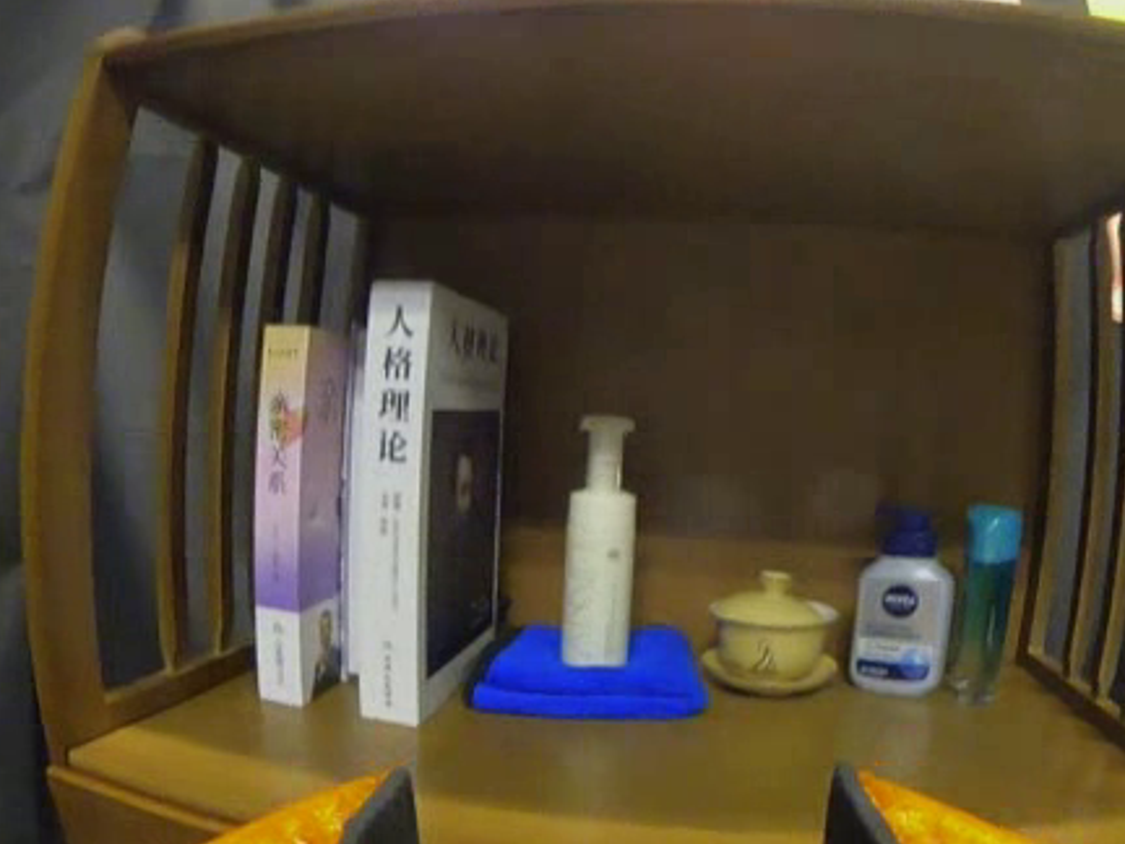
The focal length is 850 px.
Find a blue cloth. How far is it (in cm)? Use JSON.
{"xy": [537, 689], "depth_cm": 46.2}
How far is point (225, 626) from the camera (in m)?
0.456
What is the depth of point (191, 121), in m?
0.392
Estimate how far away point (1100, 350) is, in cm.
48.8
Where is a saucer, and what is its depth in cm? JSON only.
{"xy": [769, 689], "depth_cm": 50.1}
